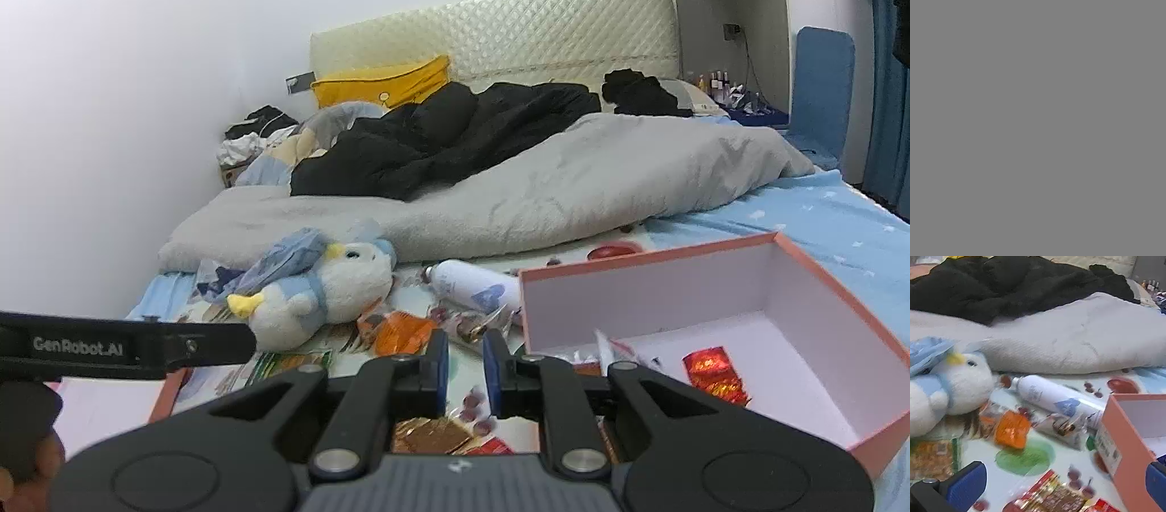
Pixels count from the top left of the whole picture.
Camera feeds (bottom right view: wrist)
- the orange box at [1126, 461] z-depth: 40 cm
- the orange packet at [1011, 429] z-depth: 48 cm
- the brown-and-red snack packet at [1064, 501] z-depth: 40 cm
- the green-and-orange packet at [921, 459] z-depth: 41 cm
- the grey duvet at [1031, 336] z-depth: 69 cm
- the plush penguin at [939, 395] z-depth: 44 cm
